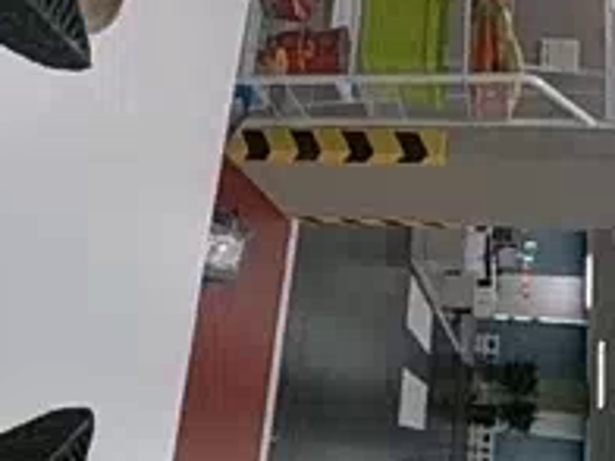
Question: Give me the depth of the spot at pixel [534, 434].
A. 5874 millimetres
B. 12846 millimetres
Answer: B

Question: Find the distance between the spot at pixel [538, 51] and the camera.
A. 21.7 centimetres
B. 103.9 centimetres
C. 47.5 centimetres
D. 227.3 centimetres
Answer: D

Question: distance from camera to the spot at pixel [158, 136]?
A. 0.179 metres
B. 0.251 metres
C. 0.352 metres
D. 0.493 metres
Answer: D

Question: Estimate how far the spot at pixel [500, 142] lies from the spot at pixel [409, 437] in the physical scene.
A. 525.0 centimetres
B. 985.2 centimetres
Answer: A

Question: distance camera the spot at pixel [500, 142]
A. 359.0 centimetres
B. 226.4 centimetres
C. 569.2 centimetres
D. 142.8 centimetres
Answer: B

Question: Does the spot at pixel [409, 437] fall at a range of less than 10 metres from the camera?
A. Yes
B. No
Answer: A

